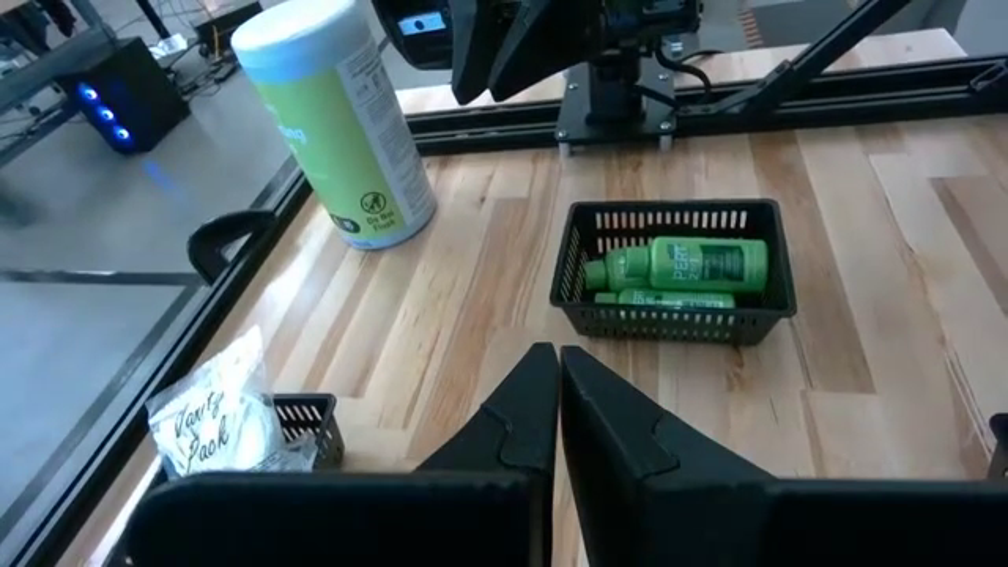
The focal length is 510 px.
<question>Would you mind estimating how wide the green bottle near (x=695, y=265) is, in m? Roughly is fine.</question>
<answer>0.04 metres</answer>
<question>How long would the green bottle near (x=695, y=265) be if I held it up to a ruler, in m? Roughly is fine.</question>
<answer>0.10 metres</answer>
